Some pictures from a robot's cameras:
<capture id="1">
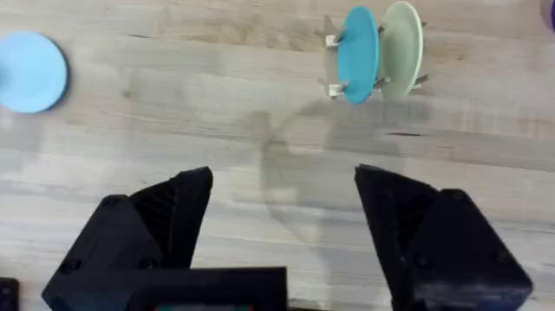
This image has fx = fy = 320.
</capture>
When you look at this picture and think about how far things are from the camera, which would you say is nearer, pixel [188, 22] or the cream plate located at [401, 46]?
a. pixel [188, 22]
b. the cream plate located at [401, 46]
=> b
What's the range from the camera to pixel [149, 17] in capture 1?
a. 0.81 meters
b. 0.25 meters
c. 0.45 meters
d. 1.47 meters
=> c
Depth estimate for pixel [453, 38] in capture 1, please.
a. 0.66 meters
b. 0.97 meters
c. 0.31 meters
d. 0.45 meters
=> d
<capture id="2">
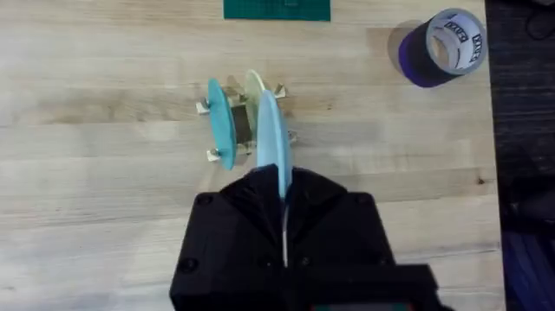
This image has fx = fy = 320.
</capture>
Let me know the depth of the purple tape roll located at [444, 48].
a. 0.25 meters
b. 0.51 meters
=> b
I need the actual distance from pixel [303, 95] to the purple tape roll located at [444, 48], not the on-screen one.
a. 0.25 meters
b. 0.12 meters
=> a
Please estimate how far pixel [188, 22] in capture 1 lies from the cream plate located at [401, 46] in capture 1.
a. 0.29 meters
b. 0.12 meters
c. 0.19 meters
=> a
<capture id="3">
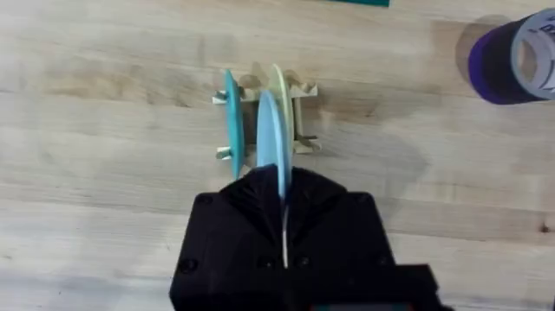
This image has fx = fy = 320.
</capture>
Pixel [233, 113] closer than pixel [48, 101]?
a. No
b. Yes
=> b
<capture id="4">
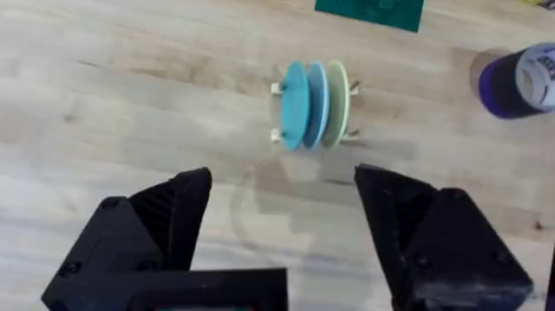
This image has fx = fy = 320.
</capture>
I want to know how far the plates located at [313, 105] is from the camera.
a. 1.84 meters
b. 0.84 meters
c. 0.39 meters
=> c
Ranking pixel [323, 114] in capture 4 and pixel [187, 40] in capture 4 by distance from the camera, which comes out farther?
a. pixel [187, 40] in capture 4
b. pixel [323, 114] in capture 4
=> a
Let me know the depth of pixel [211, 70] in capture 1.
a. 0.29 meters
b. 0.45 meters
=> b
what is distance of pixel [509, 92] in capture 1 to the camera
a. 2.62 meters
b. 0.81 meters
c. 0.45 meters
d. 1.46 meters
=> c
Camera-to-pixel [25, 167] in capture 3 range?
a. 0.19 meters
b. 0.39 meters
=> b
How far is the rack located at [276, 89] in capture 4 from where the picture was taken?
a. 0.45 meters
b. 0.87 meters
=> a
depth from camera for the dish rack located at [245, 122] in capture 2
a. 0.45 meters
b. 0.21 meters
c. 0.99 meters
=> a
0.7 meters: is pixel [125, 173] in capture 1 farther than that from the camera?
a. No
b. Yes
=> a
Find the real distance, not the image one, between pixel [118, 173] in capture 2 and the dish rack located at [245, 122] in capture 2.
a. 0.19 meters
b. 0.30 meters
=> a
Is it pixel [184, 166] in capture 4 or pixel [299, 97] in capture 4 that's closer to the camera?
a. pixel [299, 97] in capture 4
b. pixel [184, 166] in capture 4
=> a
